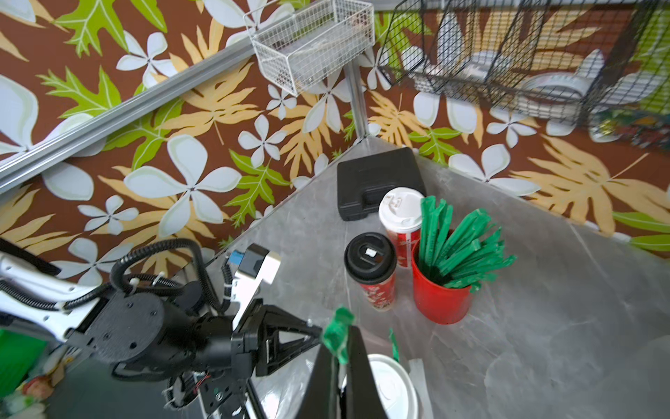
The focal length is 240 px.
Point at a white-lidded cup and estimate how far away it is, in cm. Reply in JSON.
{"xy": [401, 203], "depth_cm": 43.7}
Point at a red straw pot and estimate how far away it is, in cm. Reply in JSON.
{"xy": [443, 304], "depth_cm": 39.3}
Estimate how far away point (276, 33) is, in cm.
57.6
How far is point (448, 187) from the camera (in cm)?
65.5
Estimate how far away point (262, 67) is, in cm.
59.0
